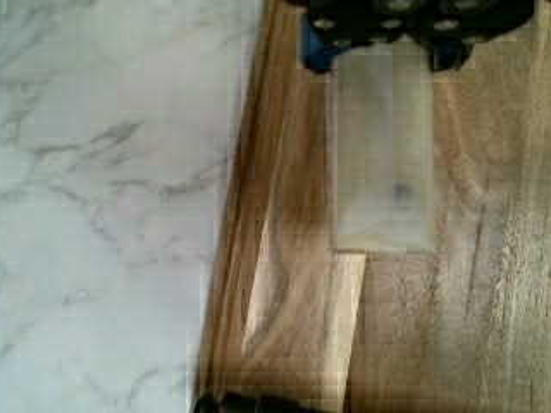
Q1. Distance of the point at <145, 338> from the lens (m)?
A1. 0.349m.

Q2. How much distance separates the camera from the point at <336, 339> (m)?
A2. 0.317m.

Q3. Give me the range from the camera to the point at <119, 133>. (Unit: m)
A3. 0.366m.

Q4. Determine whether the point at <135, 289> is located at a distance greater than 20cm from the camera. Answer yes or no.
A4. Yes.

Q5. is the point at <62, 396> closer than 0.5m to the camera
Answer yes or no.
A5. Yes.

